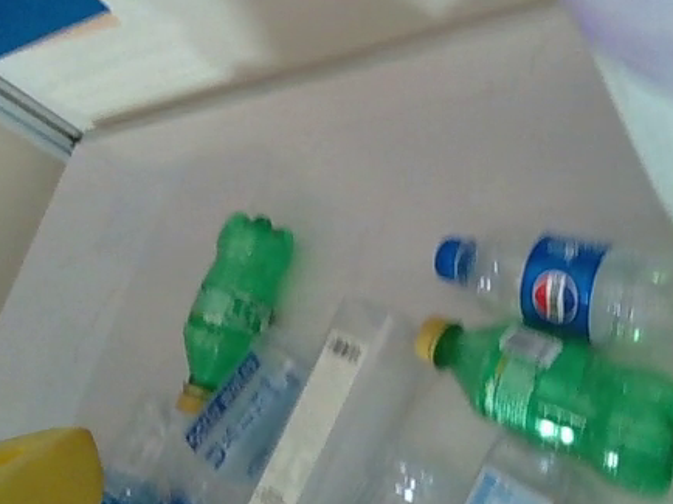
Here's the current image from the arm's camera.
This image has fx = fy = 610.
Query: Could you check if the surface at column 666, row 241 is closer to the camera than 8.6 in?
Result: no
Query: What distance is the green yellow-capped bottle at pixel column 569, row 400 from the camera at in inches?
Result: 11.6
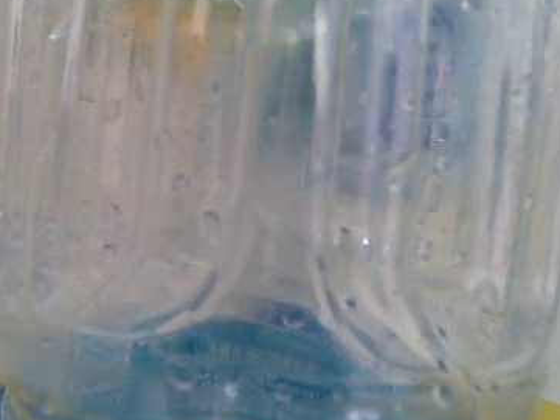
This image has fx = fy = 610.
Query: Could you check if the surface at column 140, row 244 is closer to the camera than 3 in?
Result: no
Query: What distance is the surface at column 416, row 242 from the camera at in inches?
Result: 9.1
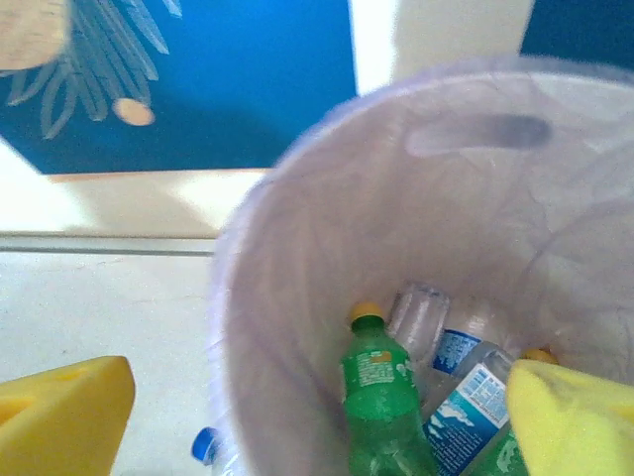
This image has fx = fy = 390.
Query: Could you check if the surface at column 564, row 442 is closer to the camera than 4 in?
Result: yes
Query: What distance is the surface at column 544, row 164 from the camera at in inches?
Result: 9.9
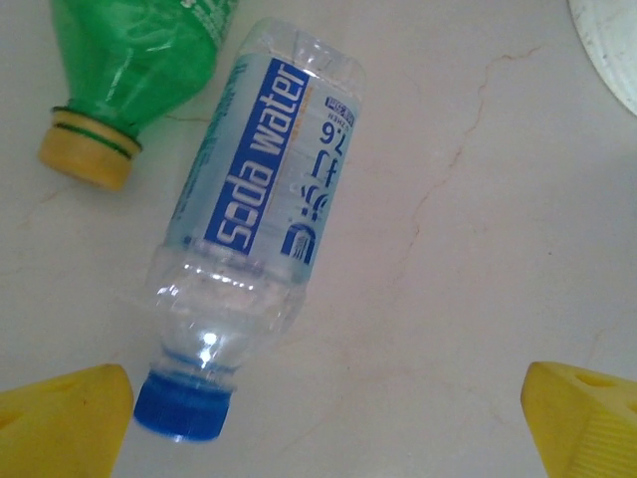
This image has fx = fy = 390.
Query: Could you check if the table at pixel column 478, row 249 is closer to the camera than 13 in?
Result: yes
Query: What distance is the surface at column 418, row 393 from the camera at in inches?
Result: 8.3
